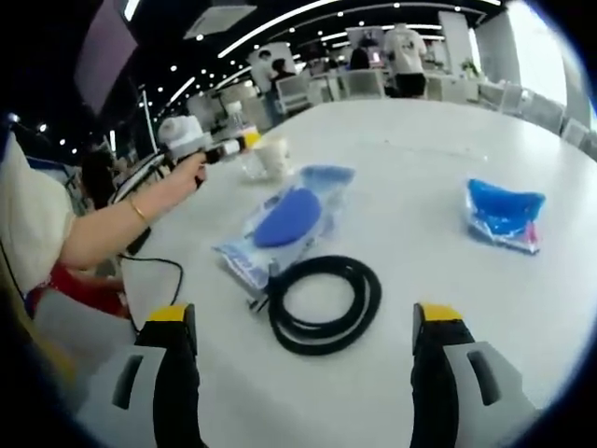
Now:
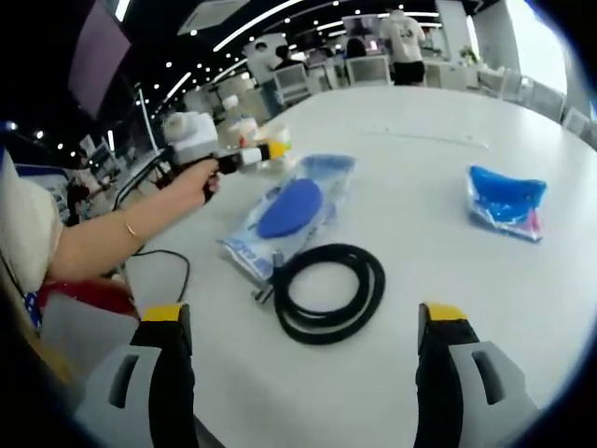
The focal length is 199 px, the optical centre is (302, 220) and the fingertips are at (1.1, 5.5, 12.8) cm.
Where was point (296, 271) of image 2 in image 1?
[292, 282]
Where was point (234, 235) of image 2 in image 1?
[230, 243]
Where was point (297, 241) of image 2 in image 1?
[293, 251]
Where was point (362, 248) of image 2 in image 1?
[358, 261]
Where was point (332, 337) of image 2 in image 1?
[326, 348]
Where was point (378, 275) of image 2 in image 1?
[374, 288]
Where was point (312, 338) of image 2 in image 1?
[306, 349]
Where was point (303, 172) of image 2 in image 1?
[302, 182]
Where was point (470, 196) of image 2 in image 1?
[468, 209]
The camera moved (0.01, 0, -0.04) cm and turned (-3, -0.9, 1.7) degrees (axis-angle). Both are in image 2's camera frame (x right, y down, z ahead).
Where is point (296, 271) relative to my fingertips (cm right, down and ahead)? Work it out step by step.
Same point in image 1: (292, 282)
Lens distortion: small
With the camera's turn undone = (292, 282) rotated by (3, 0.9, -1.7) degrees = (297, 271)
Shift in x = 297 − 296 = 1 px, too small to triangulate
Depth by eye ≈ 20.7 cm
Right of the camera ≈ -0.6 cm
Down from the camera ≈ 5.5 cm
From the fingertips = (right, down, depth) − fingertips = (-0.6, 5.5, 20.7) − (1.1, 5.5, 12.8) = (-1.7, 0.0, 7.9) cm
Between the fingers? no
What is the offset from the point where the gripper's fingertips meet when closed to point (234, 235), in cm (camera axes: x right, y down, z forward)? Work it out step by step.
Same point in image 1: (230, 243)
Lens distortion: small
With the camera's turn undone = (230, 243) rotated by (3, 0.9, -1.7) degrees = (234, 234)
Shift in y = 234 − 235 = -1 px, too small to triangulate
Depth by eye ≈ 27.4 cm
Right of the camera ≈ -9.8 cm
Down from the camera ≈ 2.2 cm
From the fingertips = (right, down, depth) − fingertips = (-9.8, 2.2, 27.4) − (1.1, 5.5, 12.8) = (-10.9, -3.3, 14.6) cm
Between the fingers? no
